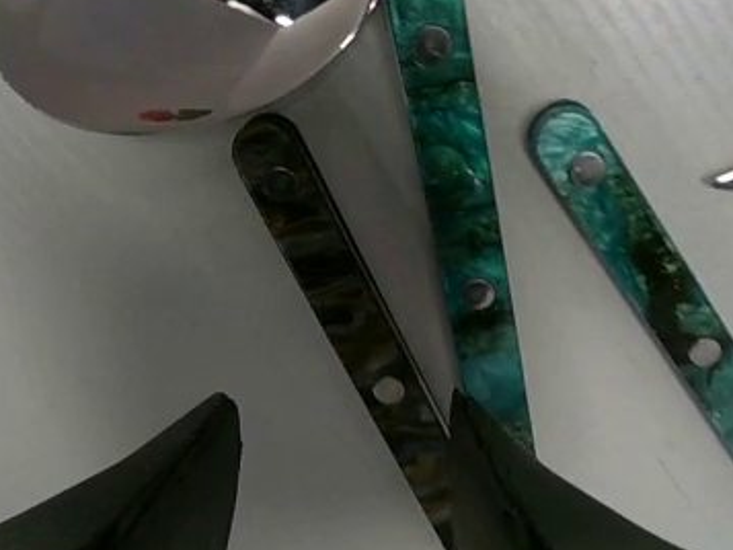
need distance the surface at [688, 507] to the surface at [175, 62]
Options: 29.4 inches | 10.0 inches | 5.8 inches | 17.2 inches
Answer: 5.8 inches
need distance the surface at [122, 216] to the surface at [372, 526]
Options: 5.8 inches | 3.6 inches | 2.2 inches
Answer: 3.6 inches
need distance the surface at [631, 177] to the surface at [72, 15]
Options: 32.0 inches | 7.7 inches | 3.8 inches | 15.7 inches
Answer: 3.8 inches
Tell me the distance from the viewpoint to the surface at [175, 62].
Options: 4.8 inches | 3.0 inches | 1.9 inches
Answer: 4.8 inches
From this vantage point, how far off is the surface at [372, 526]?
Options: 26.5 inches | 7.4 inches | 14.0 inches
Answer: 7.4 inches
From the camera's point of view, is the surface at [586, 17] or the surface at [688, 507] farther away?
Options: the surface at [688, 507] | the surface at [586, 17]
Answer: the surface at [688, 507]
